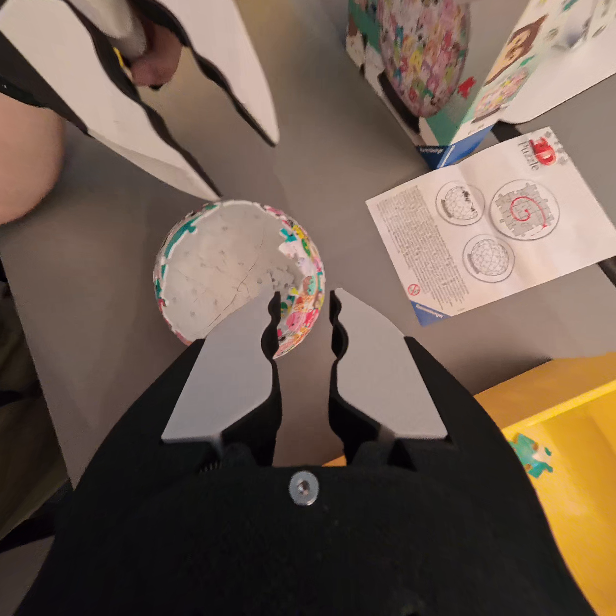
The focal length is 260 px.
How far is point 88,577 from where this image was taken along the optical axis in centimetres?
4.0

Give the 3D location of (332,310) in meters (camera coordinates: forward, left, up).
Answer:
(0.122, -0.011, -0.001)

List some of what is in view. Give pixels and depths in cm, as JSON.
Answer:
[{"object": "grey worktop", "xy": [316, 166], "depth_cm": 29.7}, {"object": "unfolded instruction sheet", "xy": [490, 226], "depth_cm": 26.6}, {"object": "puzzle ball", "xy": [233, 266], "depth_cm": 16.7}]

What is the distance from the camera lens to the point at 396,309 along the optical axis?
0.265 m

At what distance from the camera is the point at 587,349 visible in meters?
0.242

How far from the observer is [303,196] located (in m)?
0.293

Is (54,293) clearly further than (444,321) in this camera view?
Yes

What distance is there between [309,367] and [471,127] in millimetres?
266

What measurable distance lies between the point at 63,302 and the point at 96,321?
0.168 ft

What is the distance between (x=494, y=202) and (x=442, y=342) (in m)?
0.155

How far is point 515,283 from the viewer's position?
255 millimetres

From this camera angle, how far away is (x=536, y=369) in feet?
0.768

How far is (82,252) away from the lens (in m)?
0.313

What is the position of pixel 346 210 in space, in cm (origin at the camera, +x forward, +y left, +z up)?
(28.6, -4.3, 10.8)

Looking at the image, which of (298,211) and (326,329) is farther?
(298,211)

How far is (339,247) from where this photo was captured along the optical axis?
0.281 meters

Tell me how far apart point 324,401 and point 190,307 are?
0.162 metres

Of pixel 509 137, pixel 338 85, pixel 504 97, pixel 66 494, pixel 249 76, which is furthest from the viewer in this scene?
pixel 66 494
